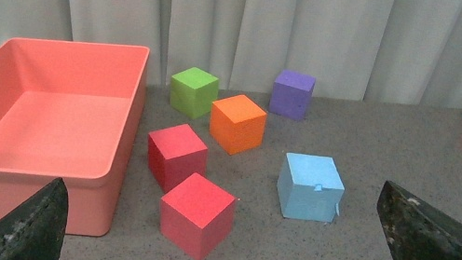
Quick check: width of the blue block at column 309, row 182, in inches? About 3.3in across.
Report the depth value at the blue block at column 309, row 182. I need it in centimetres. Estimated at 43.4cm.
